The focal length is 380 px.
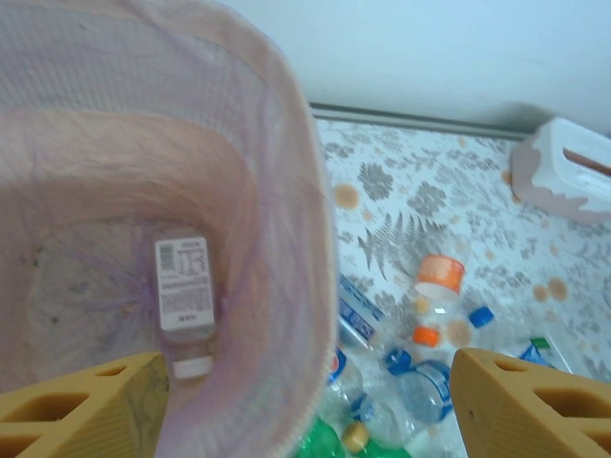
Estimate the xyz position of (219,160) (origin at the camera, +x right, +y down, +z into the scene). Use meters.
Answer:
(-0.068, -0.057, 0.311)

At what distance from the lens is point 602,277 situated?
2.118 feet

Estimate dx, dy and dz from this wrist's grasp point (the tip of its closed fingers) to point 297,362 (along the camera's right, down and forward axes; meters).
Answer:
(-0.004, 0.030, 0.089)

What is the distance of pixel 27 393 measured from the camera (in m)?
0.070

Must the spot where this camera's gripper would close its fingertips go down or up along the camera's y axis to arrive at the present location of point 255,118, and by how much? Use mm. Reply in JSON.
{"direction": "up", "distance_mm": 103}

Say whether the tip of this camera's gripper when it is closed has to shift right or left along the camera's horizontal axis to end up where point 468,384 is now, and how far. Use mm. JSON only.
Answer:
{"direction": "right", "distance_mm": 36}

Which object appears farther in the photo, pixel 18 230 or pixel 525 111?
pixel 525 111

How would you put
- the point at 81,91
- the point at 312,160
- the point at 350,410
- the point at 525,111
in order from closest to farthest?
the point at 312,160 → the point at 81,91 → the point at 350,410 → the point at 525,111

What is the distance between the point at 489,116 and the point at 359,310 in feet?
1.644

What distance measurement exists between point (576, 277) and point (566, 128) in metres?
0.248

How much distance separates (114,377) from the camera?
77 millimetres

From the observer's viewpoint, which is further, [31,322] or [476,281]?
[476,281]

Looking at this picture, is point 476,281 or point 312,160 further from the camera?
point 476,281

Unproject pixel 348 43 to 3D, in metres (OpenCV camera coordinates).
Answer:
(0.064, -0.251, 0.504)

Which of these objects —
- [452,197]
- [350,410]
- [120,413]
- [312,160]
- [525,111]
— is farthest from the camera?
[525,111]

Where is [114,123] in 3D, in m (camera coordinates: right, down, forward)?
(-0.139, -0.078, 0.276)

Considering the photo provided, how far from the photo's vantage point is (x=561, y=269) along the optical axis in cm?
62.4

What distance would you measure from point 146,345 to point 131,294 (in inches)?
2.32

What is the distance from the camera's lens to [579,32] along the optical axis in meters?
0.524

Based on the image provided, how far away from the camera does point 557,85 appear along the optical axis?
63.4 cm

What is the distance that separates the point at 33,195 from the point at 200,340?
204 millimetres

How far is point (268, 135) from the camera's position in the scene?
219 millimetres

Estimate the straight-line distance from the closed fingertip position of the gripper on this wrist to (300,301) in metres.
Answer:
0.104

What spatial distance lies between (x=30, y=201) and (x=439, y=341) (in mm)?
503

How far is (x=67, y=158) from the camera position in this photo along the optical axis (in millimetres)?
300

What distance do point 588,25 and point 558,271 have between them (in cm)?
36.8

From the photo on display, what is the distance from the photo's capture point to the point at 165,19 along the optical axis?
20.2 cm
